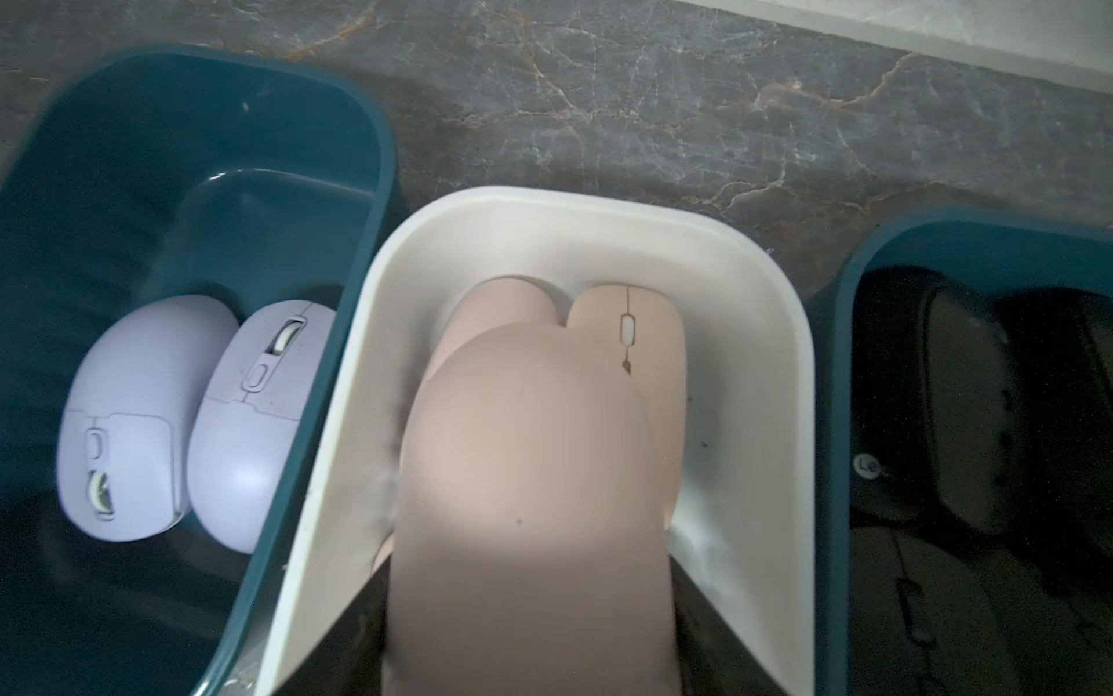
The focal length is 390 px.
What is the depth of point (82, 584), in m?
0.180
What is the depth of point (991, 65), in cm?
24.7
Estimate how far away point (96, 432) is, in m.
0.162
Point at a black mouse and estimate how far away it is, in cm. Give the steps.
Location: (937, 399)
Edges: (940, 275), (940, 503)
Span in the image = 503 - 275 = 228 px
Actual span ≈ 8.3 cm
Depth = focal length * actual span / span in the image = 390 * 8.3 / 228 = 14.2 cm
